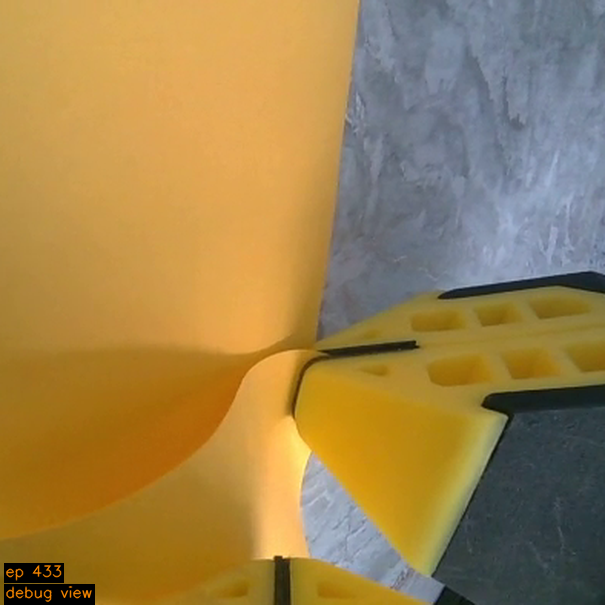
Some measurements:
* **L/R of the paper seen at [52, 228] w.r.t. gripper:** left
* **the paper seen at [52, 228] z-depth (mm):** 64
